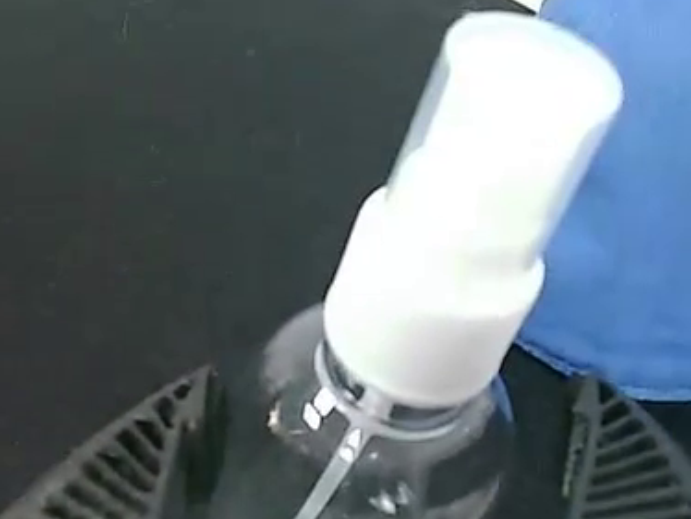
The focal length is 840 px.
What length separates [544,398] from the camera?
8.92 inches

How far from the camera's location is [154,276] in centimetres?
23.9

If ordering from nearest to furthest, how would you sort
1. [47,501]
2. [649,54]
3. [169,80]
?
[47,501]
[649,54]
[169,80]

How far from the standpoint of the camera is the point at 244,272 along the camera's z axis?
24.3 cm

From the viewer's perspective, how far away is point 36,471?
0.194 metres

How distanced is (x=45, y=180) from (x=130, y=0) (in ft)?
0.351

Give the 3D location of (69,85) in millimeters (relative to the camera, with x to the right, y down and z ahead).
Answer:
(-97, -61, 292)

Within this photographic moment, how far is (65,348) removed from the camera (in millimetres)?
220

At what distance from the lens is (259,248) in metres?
0.250

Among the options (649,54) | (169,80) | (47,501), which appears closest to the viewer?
(47,501)

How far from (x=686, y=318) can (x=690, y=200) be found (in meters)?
0.030

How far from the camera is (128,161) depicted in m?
0.270

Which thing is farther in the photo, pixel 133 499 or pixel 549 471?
pixel 549 471

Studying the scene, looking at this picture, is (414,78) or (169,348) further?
(414,78)

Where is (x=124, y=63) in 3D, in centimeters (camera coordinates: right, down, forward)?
(-8.1, -7.2, 30.4)

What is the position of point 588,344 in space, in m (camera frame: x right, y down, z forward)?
(0.062, 0.022, 0.219)

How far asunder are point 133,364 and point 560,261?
11.4 cm

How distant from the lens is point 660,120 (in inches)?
7.91

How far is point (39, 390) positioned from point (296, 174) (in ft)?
0.353

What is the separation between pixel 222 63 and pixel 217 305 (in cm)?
11.6

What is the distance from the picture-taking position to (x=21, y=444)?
0.200 m

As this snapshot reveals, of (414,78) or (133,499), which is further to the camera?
(414,78)

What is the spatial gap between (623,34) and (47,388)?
16.8cm
